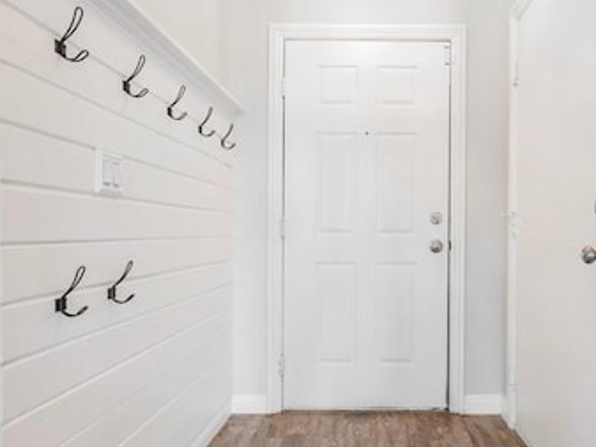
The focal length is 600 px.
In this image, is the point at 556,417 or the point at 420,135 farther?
the point at 420,135

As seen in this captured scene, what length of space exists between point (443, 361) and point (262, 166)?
133 cm

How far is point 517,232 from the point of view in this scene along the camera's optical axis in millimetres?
2633

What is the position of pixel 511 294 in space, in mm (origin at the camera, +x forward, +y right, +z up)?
(2715, 1002, -331)

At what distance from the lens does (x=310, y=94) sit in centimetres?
305

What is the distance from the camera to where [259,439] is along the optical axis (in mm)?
2650

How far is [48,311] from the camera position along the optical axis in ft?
4.49

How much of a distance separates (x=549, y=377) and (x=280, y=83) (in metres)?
1.87

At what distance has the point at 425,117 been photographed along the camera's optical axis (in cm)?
298

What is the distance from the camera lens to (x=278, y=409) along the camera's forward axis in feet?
9.86

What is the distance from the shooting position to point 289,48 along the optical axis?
3.08 metres

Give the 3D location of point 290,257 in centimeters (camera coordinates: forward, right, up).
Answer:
(305, -3, -17)

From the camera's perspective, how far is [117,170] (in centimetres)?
169

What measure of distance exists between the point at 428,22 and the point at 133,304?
205cm

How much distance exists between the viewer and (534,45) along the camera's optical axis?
2398 millimetres

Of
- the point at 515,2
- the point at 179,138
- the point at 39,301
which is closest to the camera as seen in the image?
the point at 39,301

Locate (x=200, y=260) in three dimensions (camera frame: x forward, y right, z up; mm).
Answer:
(2510, -383, -152)

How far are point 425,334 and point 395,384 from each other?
0.96ft

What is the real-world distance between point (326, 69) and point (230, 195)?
788 millimetres

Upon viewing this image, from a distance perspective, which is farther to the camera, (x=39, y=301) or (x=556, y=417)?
(x=556, y=417)

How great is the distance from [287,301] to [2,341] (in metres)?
1.92

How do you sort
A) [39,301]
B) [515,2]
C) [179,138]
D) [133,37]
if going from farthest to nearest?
[515,2] → [179,138] → [133,37] → [39,301]

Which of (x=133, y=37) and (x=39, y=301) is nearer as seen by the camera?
(x=39, y=301)
